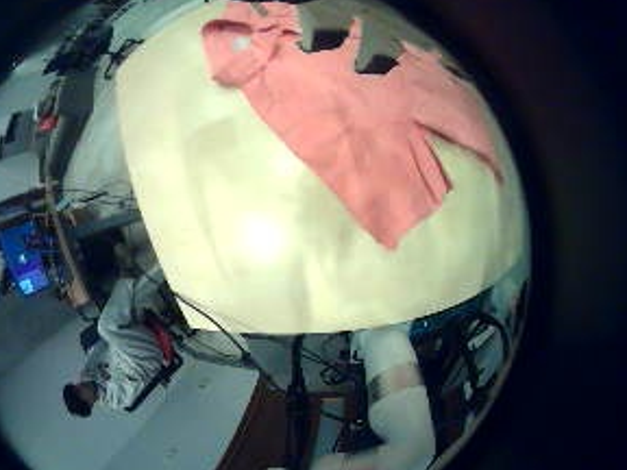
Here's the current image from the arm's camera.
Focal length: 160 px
Is it the point at (203, 109) or the point at (199, 316) that's farther from the camera?
The point at (199, 316).
depth of the point at (181, 381) relative to the point at (345, 357), how much more
[centimetres] No need to be exact. Write numbers in words.
Fifty-nine centimetres.
The point at (181, 381) from the point at (345, 357), distance (centimetres)? No need to be exact. Write numbers in words.
Two hundred six centimetres.
In the actual world, the point at (203, 109) is how far from the point at (199, 316) (centimetres)? No need to be exact. Write numbers in words.
Forty centimetres.
how far away is the point at (299, 301) from the camera in this shot
[centimetres] No need to be exact. Write numbers in words.
Twenty-five centimetres.
Judging from the image, how far is the point at (364, 353) from the point at (299, 301) (centimetres)? No need to be exact. Write numbers in words.
Seventeen centimetres.
